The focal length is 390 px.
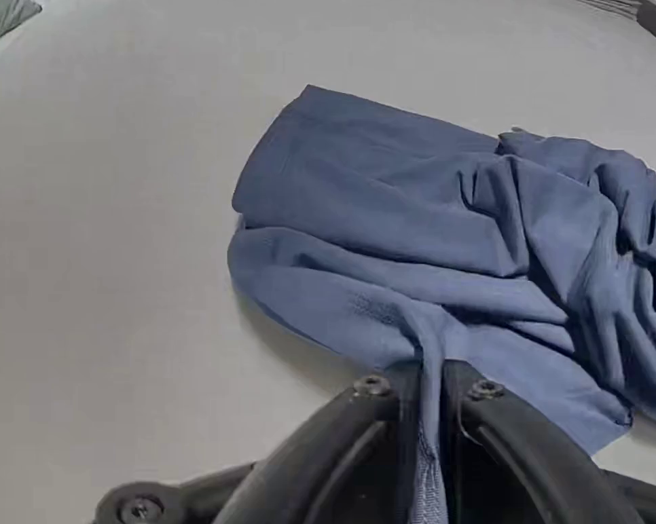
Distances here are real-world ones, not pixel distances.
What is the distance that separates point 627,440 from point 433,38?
1.476ft

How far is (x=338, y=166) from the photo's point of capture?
0.23m

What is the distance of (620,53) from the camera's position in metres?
0.47

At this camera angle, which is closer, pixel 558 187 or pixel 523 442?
pixel 523 442

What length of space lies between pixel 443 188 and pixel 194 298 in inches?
6.06

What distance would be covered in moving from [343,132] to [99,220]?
17.6 centimetres

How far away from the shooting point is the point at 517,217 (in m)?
0.20

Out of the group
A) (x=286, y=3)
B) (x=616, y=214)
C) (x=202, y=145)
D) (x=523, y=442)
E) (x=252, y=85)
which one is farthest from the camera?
(x=286, y=3)

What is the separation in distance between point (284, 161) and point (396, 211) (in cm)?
7.8

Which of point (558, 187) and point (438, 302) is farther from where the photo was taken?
point (558, 187)

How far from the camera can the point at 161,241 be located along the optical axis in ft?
0.71

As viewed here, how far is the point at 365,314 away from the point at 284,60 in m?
0.29

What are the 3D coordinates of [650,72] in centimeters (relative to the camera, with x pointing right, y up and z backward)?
(54.5, 32.3, -44.3)

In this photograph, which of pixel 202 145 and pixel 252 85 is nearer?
pixel 202 145

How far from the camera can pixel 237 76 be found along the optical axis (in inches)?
12.67

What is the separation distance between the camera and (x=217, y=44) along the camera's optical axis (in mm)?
362

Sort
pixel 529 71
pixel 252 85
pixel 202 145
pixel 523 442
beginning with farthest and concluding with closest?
pixel 529 71, pixel 252 85, pixel 202 145, pixel 523 442

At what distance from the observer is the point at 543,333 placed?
163mm

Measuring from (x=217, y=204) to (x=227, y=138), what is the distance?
6.4 cm

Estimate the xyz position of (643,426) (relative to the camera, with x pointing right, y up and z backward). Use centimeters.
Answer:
(16.0, -10.0, -15.0)

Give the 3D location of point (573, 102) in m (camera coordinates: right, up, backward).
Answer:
(0.265, 0.176, -0.338)

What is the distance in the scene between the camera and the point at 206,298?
19.9 centimetres

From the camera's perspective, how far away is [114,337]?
0.606ft
